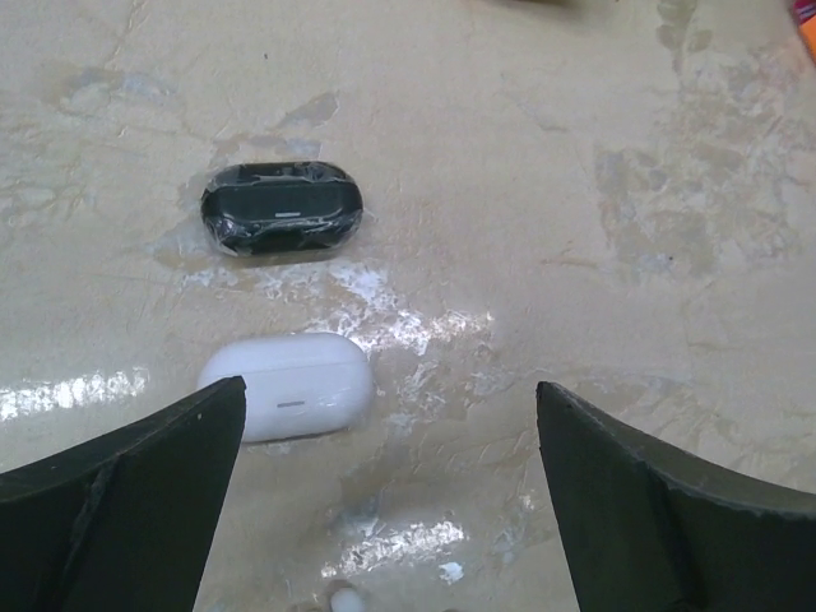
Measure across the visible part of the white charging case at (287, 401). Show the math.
True span ≈ 3.9 cm
Endpoints: (280, 337), (291, 437)
Span in the image = √((291 − 280)² + (437 − 337)²) = 101 px
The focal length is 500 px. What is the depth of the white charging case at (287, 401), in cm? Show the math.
Distance = focal length × true span / span in the image = 500 × 3.9 / 101 = 19.3 cm
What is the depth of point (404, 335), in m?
0.228
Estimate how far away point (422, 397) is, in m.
0.224
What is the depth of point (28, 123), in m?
0.205
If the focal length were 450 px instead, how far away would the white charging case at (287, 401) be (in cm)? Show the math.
Distance = focal length × true span / span in the image = 450 × 3.9 / 101 = 17.4 cm
